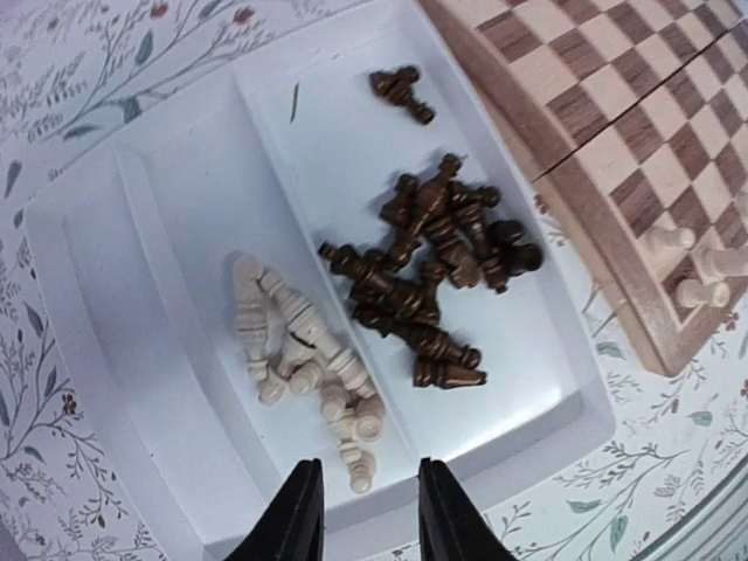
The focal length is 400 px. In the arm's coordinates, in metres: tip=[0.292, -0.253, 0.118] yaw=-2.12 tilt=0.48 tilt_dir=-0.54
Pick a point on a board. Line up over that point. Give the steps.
Board: at (629, 125)
Spot straight below the gripper: (373, 385)
Gap right in the picture ≈ 0.147 m
Gap up in the picture ≈ 0.139 m
Picture right, in the arm's axes = (cos(yaw), sin(yaw)) = (cos(-2.12), sin(-2.12)) = (-0.522, -0.853)
Picture up, in the arm's axes = (-sin(yaw), cos(yaw)) = (0.853, -0.522)
Move = gap right × picture right + gap up × picture up = 0.147 × (-0.522, -0.853) + 0.139 × (0.853, -0.522) = (0.042, -0.198) m
Target = tip + move = (0.292, -0.253) + (0.042, -0.198) = (0.334, -0.451) m
Distance to move = √(0.042² + (-0.198)²) = 0.202 m
Lined up before the move (within 0.02 m)? 0.202 ≥ 0.02, so no
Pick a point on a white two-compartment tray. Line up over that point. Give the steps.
White two-compartment tray: at (214, 178)
Spot straight below the gripper: (373, 385)
Gap right in the picture ≈ -0.090 m
Gap up in the picture ≈ 0.111 m
Picture right, in the arm's axes = (cos(yaw), sin(yaw)) = (cos(-2.12), sin(-2.12)) = (-0.522, -0.853)
Picture up, in the arm's axes = (-sin(yaw), cos(yaw)) = (0.853, -0.522)
Move = gap right × picture right + gap up × picture up = -0.090 × (-0.522, -0.853) + 0.111 × (0.853, -0.522) = (0.142, 0.019) m
Target = tip + move = (0.292, -0.253) + (0.142, 0.019) = (0.434, -0.234) m
Distance to move = √(0.142² + 0.019²) = 0.143 m
Lined up before the move (within 0.02 m)? 0.143 ≥ 0.02, so no
